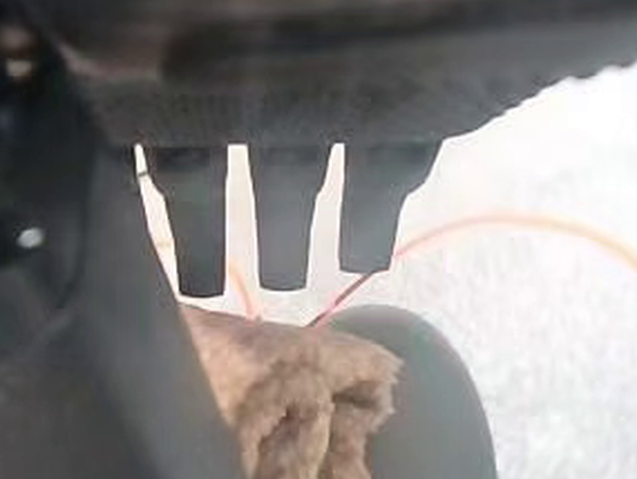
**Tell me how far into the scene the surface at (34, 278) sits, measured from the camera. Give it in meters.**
0.057 m

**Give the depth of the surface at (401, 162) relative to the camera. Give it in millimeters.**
100 mm

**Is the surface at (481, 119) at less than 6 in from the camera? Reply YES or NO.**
YES

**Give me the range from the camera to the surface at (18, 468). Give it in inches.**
2.5 in

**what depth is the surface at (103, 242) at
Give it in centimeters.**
6.5 cm

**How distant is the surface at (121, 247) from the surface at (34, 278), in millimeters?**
12 mm

